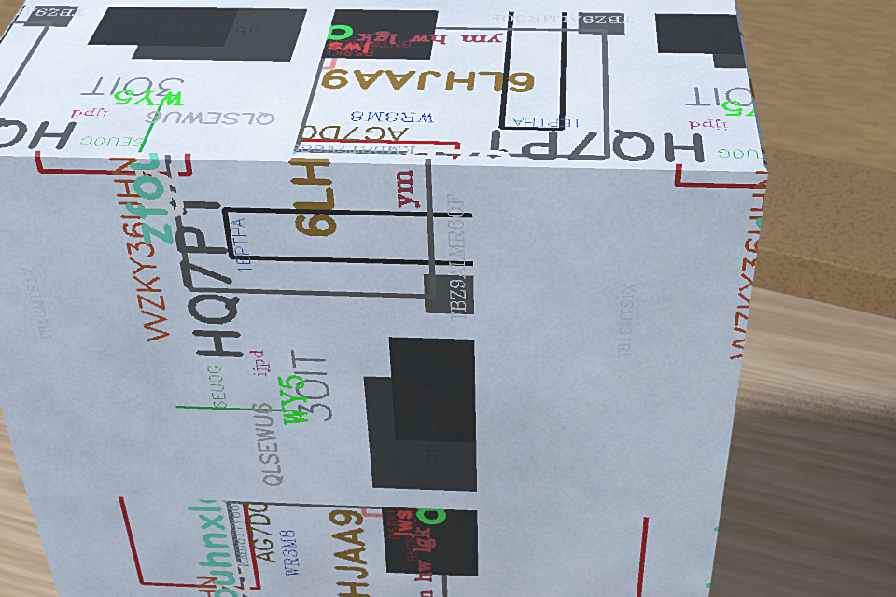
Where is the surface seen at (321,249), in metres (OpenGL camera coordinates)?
(-0.024, 0.009, -0.267)

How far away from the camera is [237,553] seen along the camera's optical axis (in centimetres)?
32.4

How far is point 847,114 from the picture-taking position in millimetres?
2462

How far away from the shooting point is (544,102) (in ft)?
0.877

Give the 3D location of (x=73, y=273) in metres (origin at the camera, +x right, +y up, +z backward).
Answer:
(-0.073, 0.005, -0.275)

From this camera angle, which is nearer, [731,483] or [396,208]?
[396,208]

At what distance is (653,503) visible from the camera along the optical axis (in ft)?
0.995

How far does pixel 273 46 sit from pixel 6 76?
0.053 m

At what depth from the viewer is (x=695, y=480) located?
11.73 inches

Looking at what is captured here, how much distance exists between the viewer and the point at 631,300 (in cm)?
26.9

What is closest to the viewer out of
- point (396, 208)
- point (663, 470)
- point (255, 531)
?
point (396, 208)

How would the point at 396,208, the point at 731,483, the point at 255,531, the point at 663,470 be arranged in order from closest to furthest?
the point at 396,208 → the point at 663,470 → the point at 255,531 → the point at 731,483

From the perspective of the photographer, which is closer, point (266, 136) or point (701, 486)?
point (266, 136)

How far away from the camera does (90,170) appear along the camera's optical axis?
0.259 metres

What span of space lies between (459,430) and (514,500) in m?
0.024

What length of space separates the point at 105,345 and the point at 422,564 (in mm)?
89

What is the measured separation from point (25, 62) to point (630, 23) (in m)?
0.124

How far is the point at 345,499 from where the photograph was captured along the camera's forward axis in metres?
0.310

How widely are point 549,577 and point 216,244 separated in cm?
11.3

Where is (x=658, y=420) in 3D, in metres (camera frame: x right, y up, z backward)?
(0.043, -0.025, -0.288)

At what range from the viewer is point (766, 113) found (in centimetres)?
247.1

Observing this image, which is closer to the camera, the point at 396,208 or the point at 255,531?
the point at 396,208

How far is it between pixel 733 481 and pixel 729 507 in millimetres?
12
